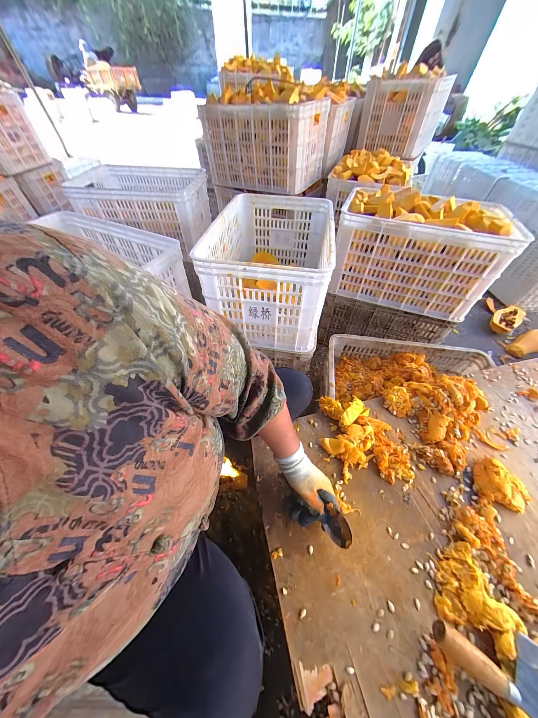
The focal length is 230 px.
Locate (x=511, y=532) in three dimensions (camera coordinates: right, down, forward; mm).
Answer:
(459, 328, 434)

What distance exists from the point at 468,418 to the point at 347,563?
1.387 feet

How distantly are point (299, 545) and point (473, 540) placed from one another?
31.2 centimetres

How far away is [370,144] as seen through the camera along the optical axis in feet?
4.23

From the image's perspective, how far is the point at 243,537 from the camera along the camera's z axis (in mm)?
664

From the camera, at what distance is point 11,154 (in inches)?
44.57

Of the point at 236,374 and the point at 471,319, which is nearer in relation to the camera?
the point at 236,374

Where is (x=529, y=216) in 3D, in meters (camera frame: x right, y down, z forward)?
(1.323, -0.726, 1.167)

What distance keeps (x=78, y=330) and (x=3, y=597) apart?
0.519ft

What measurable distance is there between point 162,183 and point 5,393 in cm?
133.0

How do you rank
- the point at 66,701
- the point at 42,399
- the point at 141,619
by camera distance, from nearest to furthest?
the point at 42,399, the point at 141,619, the point at 66,701

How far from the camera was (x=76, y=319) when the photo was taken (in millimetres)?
130

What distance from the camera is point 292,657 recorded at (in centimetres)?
34.3

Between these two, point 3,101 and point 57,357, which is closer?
point 57,357

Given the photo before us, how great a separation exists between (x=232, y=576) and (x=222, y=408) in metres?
0.26

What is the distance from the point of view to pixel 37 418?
0.13 metres

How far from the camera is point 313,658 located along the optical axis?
1.121ft

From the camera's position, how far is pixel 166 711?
0.24 m

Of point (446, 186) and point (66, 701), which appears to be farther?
point (446, 186)

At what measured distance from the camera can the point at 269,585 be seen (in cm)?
60.3

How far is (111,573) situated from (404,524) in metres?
0.49

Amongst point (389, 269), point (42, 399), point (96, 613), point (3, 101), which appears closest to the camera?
point (42, 399)

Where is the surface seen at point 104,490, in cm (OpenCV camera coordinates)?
(-11.2, 9.0, 15.7)
